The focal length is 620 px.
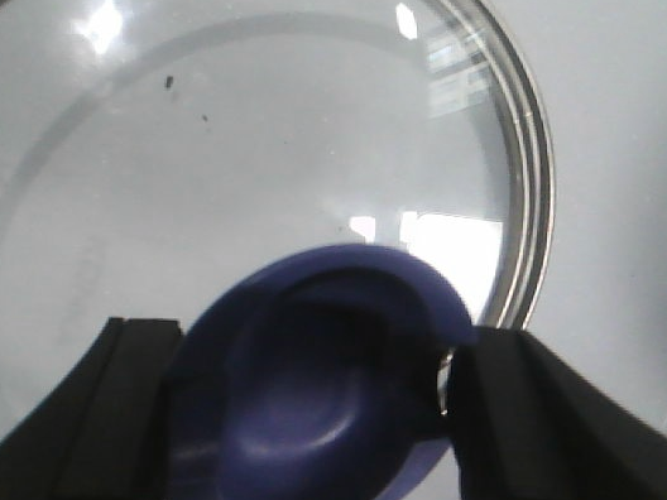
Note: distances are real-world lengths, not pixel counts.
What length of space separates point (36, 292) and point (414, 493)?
0.136m

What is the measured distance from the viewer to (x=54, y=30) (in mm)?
150

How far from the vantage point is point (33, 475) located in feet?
0.252

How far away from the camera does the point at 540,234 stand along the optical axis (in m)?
0.185

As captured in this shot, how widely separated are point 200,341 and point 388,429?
3.7 centimetres

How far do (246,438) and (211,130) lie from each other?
0.089 meters

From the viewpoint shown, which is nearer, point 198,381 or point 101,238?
point 198,381

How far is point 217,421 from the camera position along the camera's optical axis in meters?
0.100

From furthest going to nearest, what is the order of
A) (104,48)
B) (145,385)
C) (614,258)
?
(614,258)
(104,48)
(145,385)

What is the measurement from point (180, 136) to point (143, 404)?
91 millimetres

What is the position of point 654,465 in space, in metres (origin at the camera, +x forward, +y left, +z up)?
(0.076, -0.038, -0.025)

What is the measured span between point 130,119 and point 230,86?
27 mm

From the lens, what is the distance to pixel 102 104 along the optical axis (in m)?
0.158

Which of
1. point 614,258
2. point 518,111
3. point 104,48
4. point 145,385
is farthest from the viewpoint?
point 614,258

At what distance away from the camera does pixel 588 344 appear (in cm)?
20.4

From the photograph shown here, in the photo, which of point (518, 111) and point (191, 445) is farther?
point (518, 111)

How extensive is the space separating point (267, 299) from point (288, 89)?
0.085 metres

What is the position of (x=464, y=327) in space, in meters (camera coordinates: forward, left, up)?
(0.105, -0.022, -0.013)

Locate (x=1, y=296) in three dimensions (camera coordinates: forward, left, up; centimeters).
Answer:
(17.1, 9.2, -1.3)

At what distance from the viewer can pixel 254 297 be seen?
0.095 metres

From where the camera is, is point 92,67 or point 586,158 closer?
point 92,67

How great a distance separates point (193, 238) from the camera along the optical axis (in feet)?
0.570

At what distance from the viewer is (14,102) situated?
155 mm
